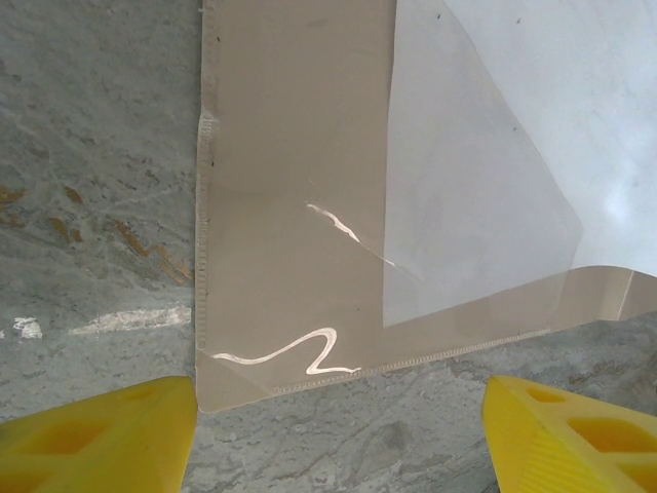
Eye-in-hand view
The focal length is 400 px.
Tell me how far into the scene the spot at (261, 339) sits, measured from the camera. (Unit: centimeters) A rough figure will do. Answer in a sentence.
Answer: Looking through the camera, the spot at (261, 339) is about 14 centimeters away.
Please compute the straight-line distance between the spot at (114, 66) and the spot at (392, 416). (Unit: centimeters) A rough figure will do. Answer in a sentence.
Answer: The segment joining the spot at (114, 66) and the spot at (392, 416) has a length of 17 centimeters.
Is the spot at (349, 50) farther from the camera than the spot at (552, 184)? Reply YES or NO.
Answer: NO
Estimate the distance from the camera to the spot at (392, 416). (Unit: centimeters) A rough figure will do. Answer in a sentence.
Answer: The range from the camera to the spot at (392, 416) is 19 centimeters.
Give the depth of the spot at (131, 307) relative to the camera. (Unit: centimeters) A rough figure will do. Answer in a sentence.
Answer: The distance from the camera to the spot at (131, 307) is 12 centimeters.
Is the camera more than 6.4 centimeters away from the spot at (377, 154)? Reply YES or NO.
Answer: YES
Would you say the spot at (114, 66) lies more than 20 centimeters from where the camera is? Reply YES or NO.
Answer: NO
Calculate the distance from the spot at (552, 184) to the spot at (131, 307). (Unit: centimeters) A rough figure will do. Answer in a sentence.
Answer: Between the spot at (552, 184) and the spot at (131, 307), the distance is 18 centimeters.
